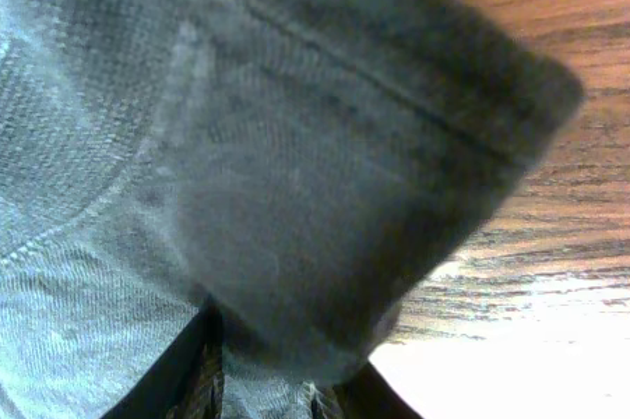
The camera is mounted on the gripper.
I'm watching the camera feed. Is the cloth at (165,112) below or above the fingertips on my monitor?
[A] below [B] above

[B]

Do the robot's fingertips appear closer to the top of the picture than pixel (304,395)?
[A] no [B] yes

[B]

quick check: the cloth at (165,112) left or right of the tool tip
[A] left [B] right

[A]

